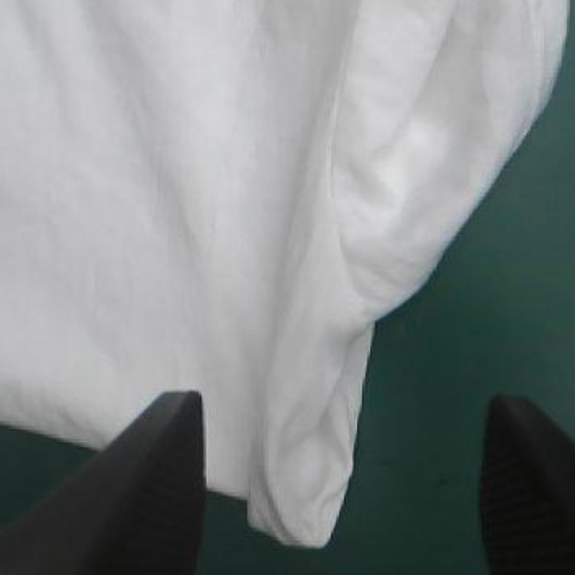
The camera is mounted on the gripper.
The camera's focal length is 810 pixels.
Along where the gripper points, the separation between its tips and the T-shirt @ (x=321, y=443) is 11.7 centimeters.
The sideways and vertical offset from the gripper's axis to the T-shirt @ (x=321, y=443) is 0.6 centimeters left and 8.0 centimeters down.
